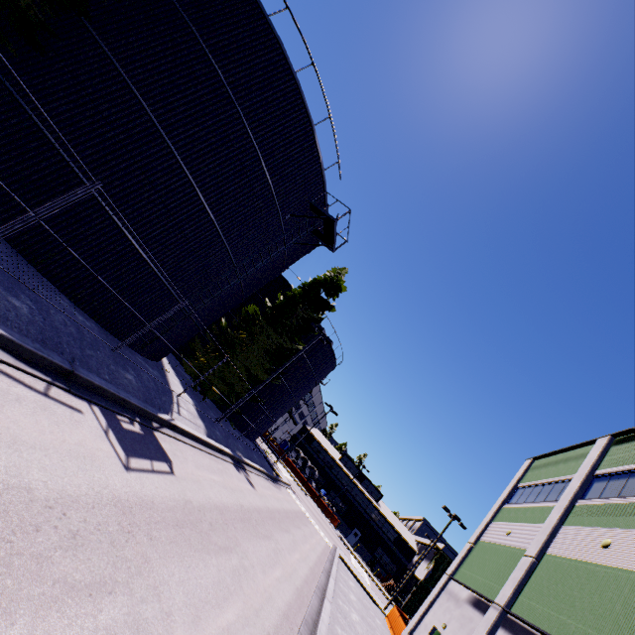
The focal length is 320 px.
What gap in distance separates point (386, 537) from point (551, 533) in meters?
51.8

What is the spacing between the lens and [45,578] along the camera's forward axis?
3.38 m

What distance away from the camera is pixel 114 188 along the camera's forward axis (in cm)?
1102

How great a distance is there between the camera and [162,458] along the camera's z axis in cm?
867

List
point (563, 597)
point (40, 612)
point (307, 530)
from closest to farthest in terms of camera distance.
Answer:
point (40, 612)
point (563, 597)
point (307, 530)

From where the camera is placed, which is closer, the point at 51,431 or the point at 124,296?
the point at 51,431

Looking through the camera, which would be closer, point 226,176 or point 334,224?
point 226,176

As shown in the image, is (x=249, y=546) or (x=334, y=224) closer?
(x=249, y=546)

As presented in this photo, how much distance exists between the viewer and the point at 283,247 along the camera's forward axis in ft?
55.6

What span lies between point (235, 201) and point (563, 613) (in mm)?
19252

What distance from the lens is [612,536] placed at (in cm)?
1138

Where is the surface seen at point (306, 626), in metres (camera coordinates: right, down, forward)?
(-0.32, 8.62, 8.85)

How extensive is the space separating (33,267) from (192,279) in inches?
212

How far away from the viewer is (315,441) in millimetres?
66375

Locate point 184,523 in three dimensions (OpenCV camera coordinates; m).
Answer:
(-2.97, 4.59, 7.07)

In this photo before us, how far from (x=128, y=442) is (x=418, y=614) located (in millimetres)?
22073

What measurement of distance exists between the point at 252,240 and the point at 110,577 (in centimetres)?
1334

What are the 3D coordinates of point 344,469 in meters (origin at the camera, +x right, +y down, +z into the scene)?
(5.43, 30.31, 63.19)

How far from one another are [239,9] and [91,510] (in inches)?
645

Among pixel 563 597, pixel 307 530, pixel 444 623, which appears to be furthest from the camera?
pixel 307 530

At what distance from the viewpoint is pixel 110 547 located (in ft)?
15.0

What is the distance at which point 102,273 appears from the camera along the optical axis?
11703 millimetres

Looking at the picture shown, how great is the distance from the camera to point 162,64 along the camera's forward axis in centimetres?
1112
